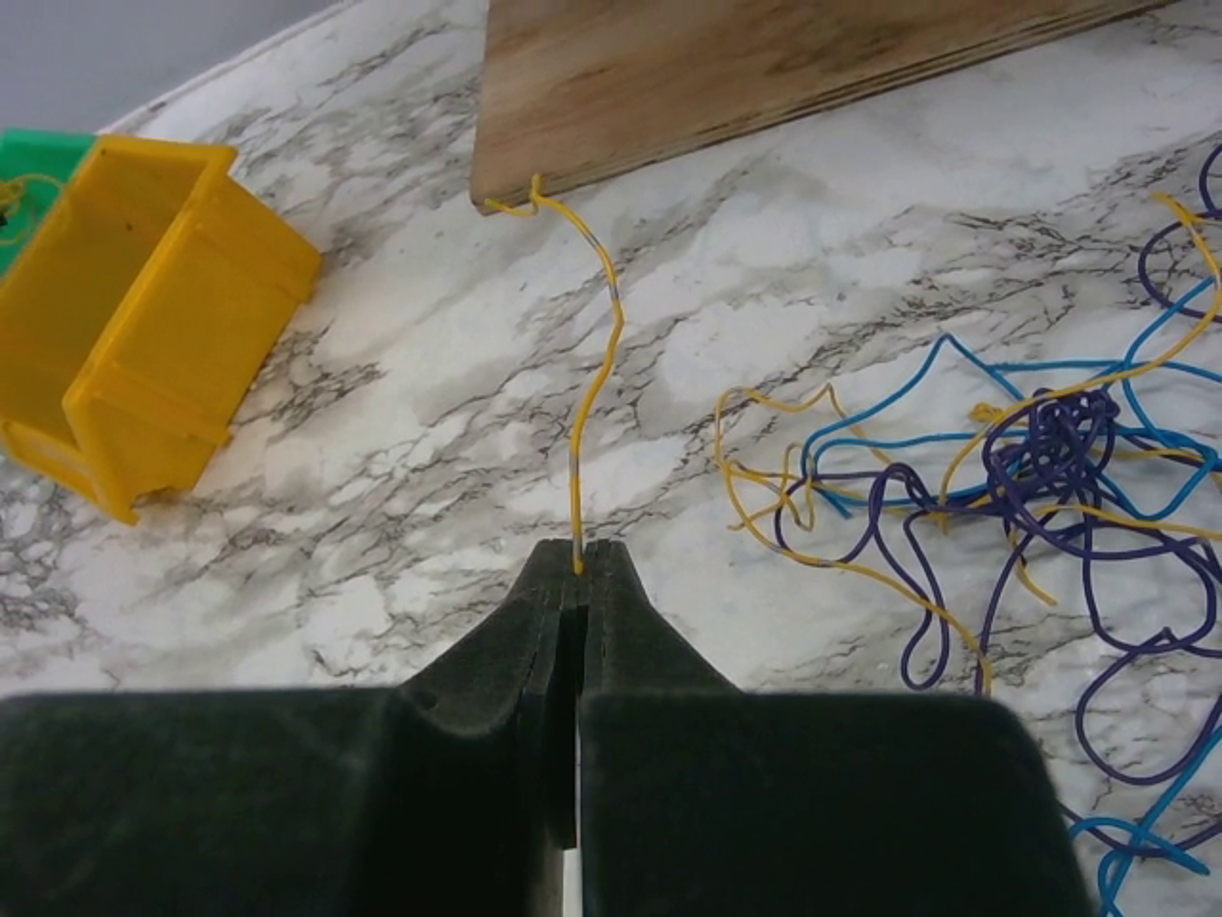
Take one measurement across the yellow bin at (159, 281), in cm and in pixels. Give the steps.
True size ≈ 19.0 cm
Edge pixels: (46, 475), (234, 155)
Apparent size = sqrt((234 - 46)^2 + (475 - 155)^2) = 371 px
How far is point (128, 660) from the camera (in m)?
0.36
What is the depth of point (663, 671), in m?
0.08
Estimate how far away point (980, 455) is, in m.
0.24
